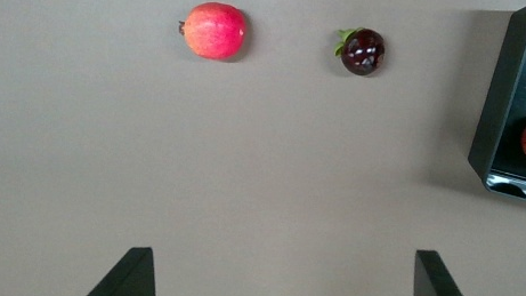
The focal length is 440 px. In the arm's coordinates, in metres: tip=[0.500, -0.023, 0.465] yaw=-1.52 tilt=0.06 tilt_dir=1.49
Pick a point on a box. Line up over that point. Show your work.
Box: at (500, 112)
Going straight down, the gripper lands at: (323, 122)
Error right in the picture ≈ 0.218 m
Error up in the picture ≈ 0.019 m
Picture right, in the arm's axes = (cos(yaw), sin(yaw)) = (cos(-1.52), sin(-1.52)) = (0.051, -0.999)
Picture up, in the arm's axes = (-sin(yaw), cos(yaw)) = (0.999, 0.051)
Move = error right × picture right + error up × picture up = 0.218 × (0.051, -0.999) + 0.019 × (0.999, 0.051) = (0.030, -0.217) m
Target = tip + move = (0.500, -0.023) + (0.030, -0.217) = (0.530, -0.240) m
Length of the move = √(0.030² + (-0.217)²) = 0.219 m
Already lined up (within 0.02 m)? 0.219 ≥ 0.02, so no
